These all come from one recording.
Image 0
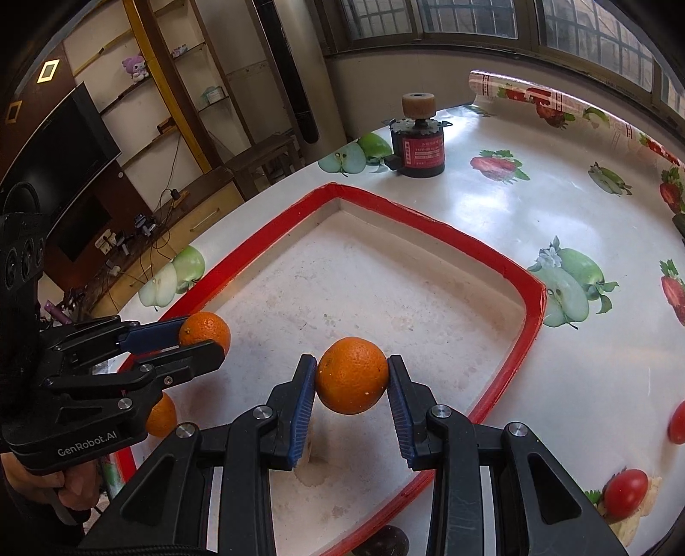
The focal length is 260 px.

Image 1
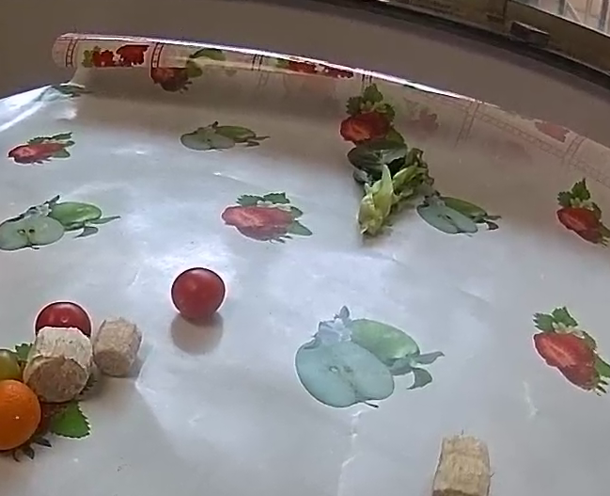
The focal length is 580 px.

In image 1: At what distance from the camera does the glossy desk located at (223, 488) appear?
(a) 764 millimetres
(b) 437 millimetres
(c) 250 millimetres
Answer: c
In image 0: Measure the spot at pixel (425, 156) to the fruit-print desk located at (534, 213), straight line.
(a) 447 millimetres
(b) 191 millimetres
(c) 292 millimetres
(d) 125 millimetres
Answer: d
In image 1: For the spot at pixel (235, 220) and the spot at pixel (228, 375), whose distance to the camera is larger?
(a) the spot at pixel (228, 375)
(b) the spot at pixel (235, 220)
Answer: b
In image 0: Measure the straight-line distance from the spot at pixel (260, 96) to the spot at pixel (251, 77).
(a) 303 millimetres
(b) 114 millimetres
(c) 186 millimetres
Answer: c
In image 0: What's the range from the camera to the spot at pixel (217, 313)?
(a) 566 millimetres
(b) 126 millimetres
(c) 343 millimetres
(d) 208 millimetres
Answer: d
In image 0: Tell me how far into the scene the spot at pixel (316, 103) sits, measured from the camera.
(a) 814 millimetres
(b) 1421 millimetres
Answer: b
